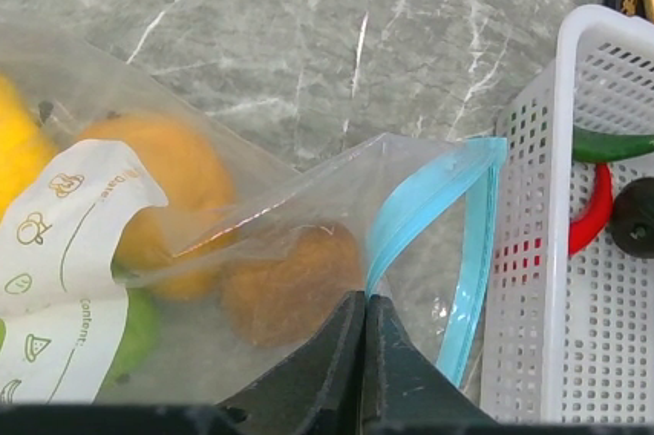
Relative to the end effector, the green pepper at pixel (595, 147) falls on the right.
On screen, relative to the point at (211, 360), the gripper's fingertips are higher.
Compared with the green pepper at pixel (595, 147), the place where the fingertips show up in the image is lower.
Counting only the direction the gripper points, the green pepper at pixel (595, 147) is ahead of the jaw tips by 27 cm.
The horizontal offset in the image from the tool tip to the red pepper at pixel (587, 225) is 15 cm to the right.
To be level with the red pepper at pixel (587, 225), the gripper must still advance 21 cm.
